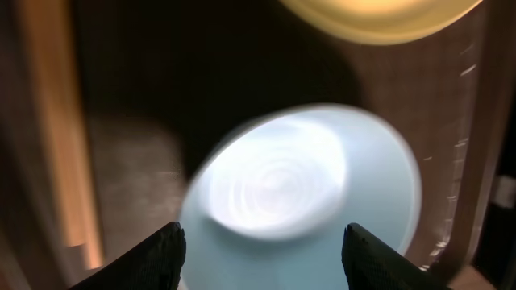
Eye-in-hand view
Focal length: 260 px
Q: left or right of the jaws: the light blue bowl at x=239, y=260
A: left
Q: You're looking through the wrist camera. How would you move to aim straight at the yellow plate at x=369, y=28? I need it in millimeters. Positive means left and up.
A: [-60, 67]
Q: How far vertically does the light blue bowl sit from the gripper's forward line, in the gripper's own frame? I need it in millimeters. Positive means up.
A: -64
Q: How far ahead, along the approach direction, is the yellow plate from the gripper fingers? I need it in millimeters.
A: 84
